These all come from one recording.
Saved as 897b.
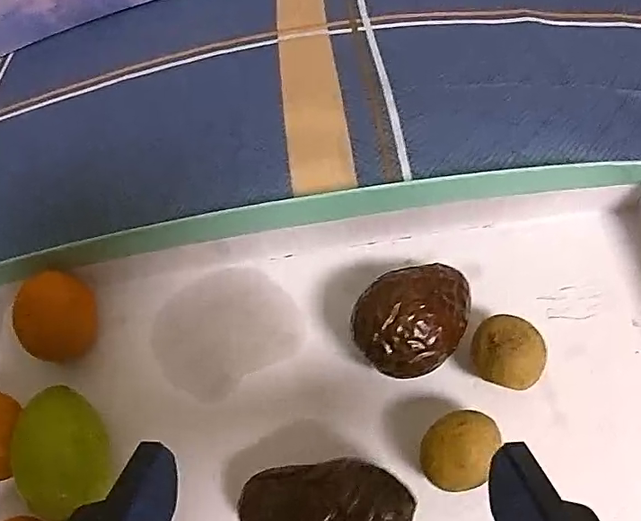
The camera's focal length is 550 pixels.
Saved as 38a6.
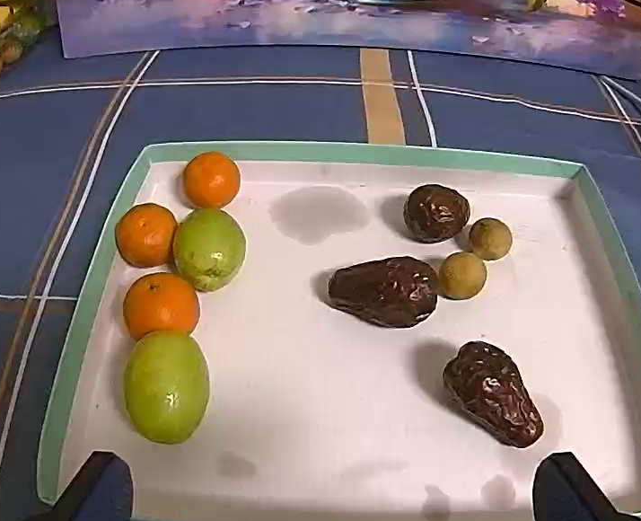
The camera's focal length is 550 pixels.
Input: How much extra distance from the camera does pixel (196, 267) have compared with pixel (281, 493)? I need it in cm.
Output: That's about 5.2 cm.
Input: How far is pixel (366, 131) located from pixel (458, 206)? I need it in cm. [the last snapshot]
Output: That's roughly 10.8 cm.
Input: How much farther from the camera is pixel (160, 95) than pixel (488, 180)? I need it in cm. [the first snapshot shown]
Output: By about 7.8 cm.
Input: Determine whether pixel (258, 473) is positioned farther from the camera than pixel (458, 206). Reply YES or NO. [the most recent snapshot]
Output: NO
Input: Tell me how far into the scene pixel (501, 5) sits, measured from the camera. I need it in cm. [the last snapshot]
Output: Estimated at 46.1 cm.
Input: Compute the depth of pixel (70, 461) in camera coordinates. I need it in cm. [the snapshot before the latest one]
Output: That's 16.2 cm.
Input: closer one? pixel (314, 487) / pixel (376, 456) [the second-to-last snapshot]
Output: That would be pixel (314, 487).
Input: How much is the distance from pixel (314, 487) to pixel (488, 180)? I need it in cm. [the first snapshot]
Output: About 12.0 cm, straight-line.
